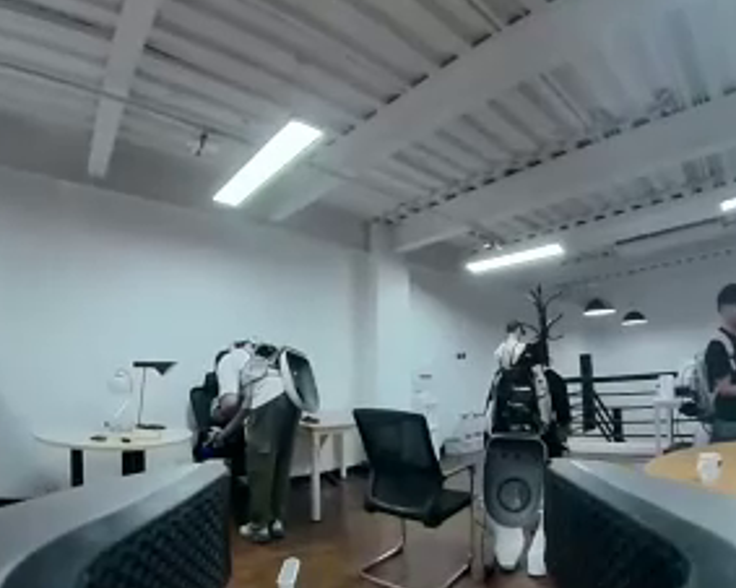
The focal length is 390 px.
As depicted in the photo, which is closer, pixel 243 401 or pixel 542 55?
pixel 542 55

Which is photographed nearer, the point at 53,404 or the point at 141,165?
the point at 53,404

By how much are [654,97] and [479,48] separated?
1.412 m

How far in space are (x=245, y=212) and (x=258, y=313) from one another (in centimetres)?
97.7

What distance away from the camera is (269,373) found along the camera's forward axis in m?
2.421

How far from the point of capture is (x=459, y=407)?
210.07 inches

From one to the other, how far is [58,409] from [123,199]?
1709mm

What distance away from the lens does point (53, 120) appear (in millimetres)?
2369

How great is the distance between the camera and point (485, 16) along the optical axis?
1.733m

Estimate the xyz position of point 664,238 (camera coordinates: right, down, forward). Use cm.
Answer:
(380.1, -70.0, 425.9)

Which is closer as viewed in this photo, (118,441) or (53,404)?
(118,441)

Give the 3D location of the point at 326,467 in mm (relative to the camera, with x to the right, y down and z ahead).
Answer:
(-441, 1812, 3916)

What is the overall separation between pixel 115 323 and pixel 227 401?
119.5cm

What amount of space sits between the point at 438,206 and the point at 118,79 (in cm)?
318.1

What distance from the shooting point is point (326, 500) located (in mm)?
3205

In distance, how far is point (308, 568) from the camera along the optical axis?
6.447 ft

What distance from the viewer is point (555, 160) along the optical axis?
3075mm

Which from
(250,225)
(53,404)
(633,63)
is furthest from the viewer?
(250,225)

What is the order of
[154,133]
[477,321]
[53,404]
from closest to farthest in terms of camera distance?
[53,404]
[154,133]
[477,321]

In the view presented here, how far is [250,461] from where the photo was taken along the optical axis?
2.309m

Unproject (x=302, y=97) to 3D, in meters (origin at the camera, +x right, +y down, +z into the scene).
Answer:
(-0.438, -1.300, 2.414)

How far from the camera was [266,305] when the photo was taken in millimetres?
3681

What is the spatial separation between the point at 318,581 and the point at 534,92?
3.211 meters
